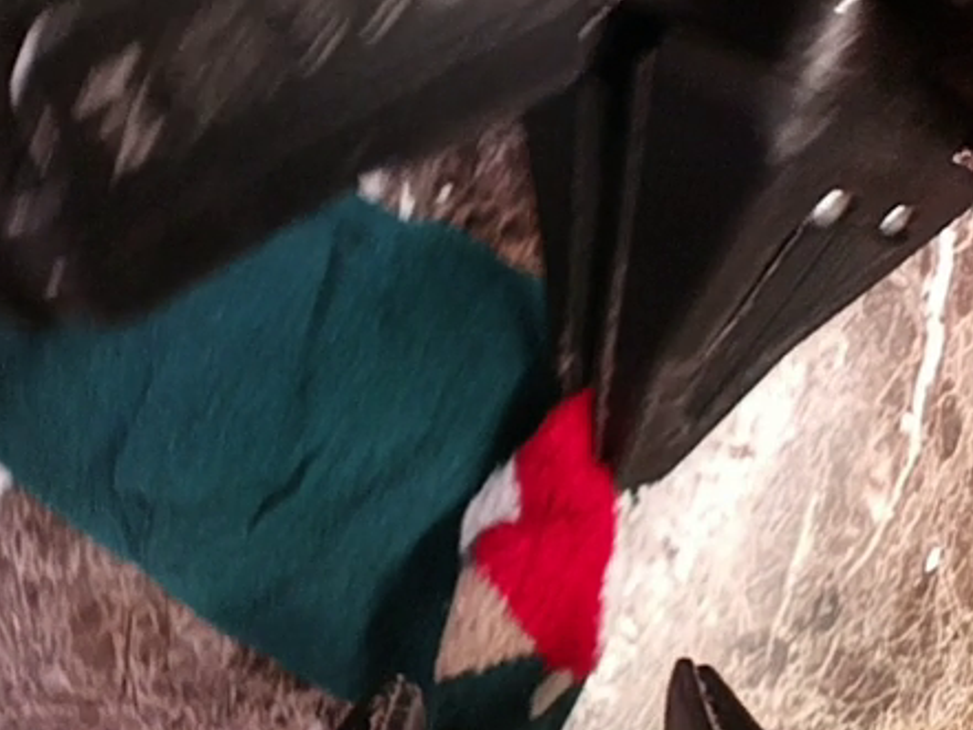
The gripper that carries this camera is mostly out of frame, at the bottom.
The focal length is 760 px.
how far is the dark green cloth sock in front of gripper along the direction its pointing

Still 4 cm.

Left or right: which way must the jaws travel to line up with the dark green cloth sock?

Left, as far as I can tell.

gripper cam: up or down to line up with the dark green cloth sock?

It has to go up to point at the dark green cloth sock.

